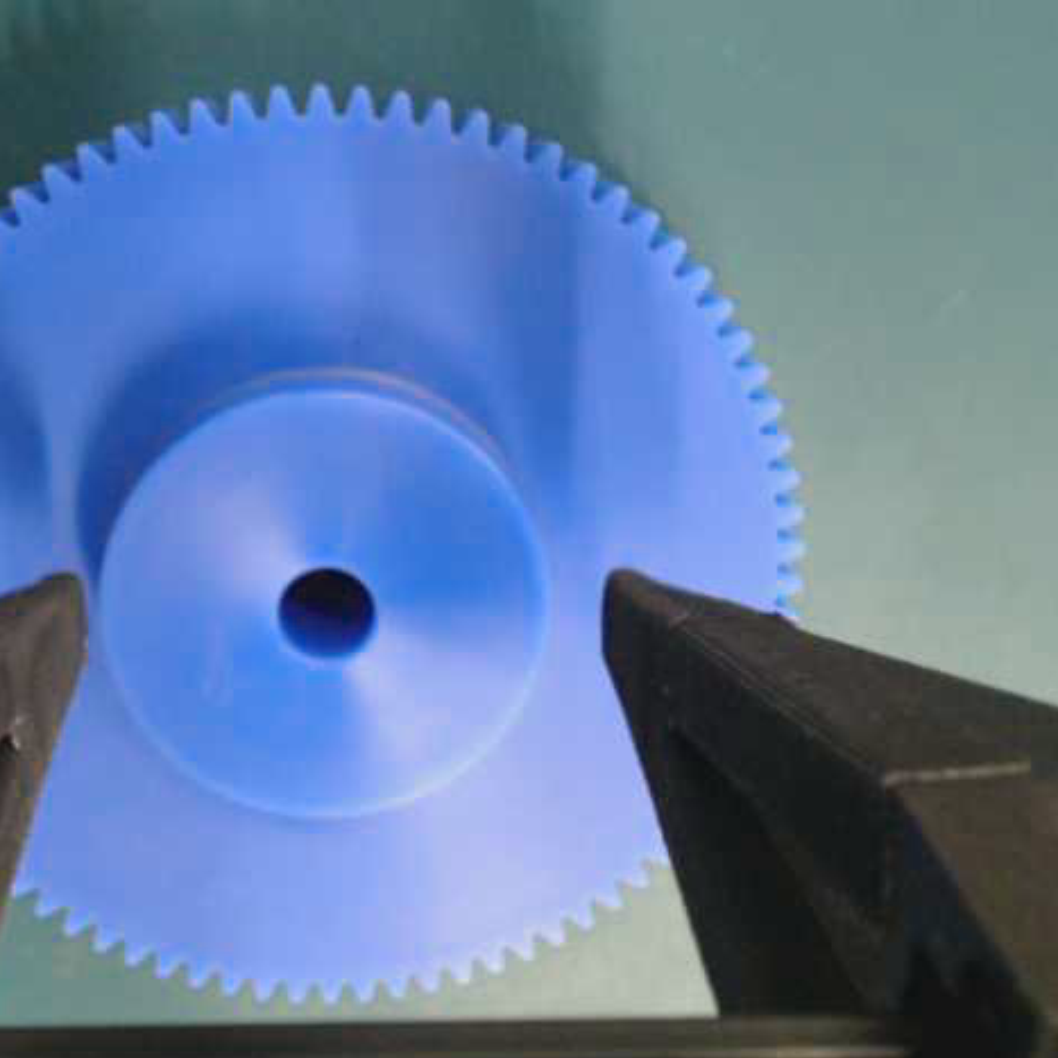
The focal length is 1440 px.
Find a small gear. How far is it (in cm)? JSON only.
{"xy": [327, 615], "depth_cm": 18.4}
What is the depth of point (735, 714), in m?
0.12
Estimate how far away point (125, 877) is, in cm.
19.4
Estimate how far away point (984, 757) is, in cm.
10.0
